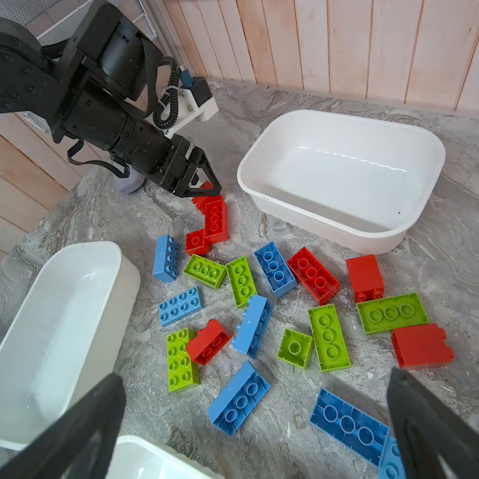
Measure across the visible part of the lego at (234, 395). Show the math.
Real size ≈ 4.1 cm
Edges: (224, 387), (252, 410)
Apparent size = √((252 - 224)² + (410 - 387)²) = 36 px
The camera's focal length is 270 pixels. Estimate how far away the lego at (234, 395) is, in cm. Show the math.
Depth = focal length × real size / apparent size = 270 × 4.1 / 36 = 30.8 cm
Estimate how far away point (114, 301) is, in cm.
36.9
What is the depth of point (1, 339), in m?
0.474
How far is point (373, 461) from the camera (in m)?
0.229
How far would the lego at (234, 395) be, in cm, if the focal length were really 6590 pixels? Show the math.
Depth = focal length × real size / apparent size = 6590 × 4.1 / 36 = 750.5 cm
